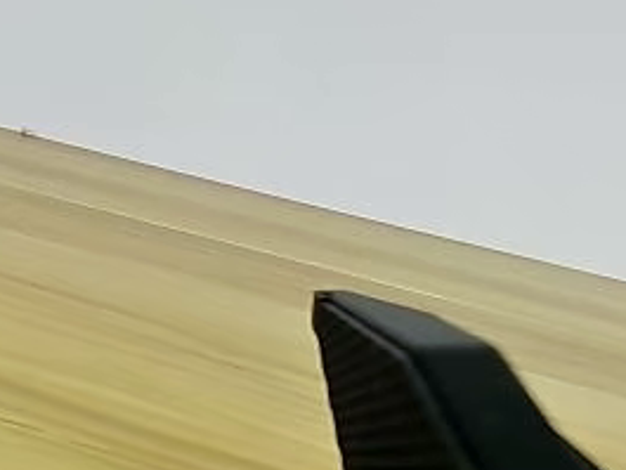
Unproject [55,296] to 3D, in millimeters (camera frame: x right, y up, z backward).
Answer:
(-135, -33, -361)

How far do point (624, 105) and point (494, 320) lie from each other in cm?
21.4

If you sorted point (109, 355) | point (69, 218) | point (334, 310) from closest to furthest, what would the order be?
point (334, 310)
point (109, 355)
point (69, 218)

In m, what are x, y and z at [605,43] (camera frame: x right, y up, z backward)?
(0.213, 0.144, -0.606)

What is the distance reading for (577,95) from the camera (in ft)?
2.024

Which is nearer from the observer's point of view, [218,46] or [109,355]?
[109,355]

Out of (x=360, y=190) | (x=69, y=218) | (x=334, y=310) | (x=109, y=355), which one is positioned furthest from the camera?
(x=360, y=190)

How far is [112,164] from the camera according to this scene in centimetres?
61.1

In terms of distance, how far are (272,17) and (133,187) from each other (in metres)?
0.178

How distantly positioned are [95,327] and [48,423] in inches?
3.36

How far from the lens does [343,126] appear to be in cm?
61.9

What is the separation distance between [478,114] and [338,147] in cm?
10.9

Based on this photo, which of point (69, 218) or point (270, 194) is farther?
point (270, 194)

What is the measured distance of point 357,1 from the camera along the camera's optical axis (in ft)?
1.928

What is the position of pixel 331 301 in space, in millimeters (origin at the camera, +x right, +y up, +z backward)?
(2, -9, -97)

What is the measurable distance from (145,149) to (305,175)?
0.143 meters

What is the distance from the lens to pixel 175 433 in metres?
0.287

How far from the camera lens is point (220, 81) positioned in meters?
0.606

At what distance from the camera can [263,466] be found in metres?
0.287

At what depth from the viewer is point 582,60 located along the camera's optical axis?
1.996 feet

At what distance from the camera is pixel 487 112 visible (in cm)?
61.9

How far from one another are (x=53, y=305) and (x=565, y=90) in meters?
0.441

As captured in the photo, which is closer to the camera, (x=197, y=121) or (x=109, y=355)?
(x=109, y=355)
